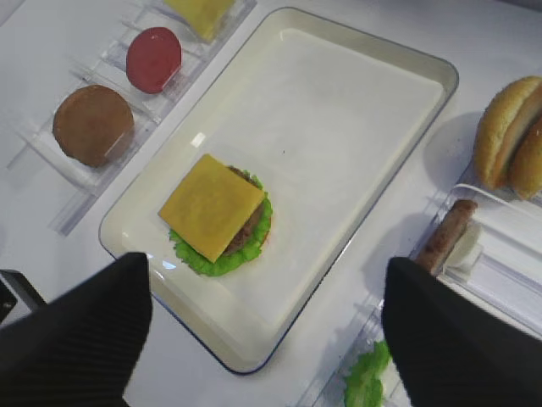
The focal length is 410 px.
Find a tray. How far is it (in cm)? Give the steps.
Location: (296, 112)
Edge pixels: (171, 310), (363, 33)
Size in pixels = sqrt((363 - 171)^2 + (310 - 33)^2) = 337 px
Actual size ≈ 37.1 cm
Depth = focal length * actual size / size in pixels = 410 * 37.1 / 337 = 45.1 cm
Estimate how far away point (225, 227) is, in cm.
39.7
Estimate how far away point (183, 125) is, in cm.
49.9
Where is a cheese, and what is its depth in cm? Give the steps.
Location: (212, 203)
Edge pixels: (184, 239), (234, 174)
Size in pixels = sqrt((234 - 184)^2 + (239 - 174)^2) = 82 px
Actual size ≈ 8.1 cm
Depth = focal length * actual size / size in pixels = 410 * 8.1 / 82 = 40.5 cm
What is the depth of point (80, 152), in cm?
48.7
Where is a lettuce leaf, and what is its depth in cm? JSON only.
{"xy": [226, 263], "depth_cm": 40.6}
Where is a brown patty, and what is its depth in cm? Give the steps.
Location: (93, 118)
Edge pixels: (66, 154), (122, 98)
Size in pixels = sqrt((122 - 66)^2 + (154 - 98)^2) = 79 px
Actual size ≈ 9.3 cm
Depth = focal length * actual size / size in pixels = 410 * 9.3 / 79 = 48.3 cm
